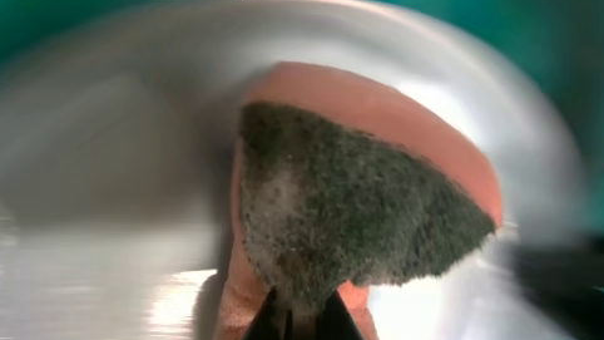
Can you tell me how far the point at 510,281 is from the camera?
0.142 meters

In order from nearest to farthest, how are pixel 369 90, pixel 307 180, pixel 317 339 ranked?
pixel 317 339
pixel 307 180
pixel 369 90

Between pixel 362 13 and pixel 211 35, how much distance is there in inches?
1.58

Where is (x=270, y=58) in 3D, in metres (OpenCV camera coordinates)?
(-0.008, -0.029, 0.104)

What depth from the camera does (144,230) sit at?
4.30 inches

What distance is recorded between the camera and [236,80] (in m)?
0.103

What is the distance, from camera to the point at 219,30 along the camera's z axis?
9.9 cm

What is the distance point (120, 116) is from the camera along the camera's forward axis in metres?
0.099

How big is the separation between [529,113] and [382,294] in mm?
75

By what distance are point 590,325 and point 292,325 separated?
9.9 cm

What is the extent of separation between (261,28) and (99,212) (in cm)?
6.3

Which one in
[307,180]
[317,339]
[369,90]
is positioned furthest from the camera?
[369,90]

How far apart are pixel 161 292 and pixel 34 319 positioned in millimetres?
33

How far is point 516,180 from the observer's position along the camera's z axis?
13.3cm

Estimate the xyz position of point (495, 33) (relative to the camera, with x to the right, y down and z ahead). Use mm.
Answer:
(57, -40, 118)

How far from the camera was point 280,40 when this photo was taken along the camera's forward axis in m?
0.104

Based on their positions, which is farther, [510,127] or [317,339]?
[510,127]

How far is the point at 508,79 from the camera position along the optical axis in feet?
0.402

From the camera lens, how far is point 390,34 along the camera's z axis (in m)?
0.111

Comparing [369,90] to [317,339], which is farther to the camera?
[369,90]

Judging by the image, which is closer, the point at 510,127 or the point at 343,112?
the point at 343,112

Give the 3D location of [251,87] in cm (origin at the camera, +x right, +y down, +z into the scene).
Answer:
(-1.3, -2.1, 10.5)

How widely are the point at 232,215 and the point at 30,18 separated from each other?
64mm
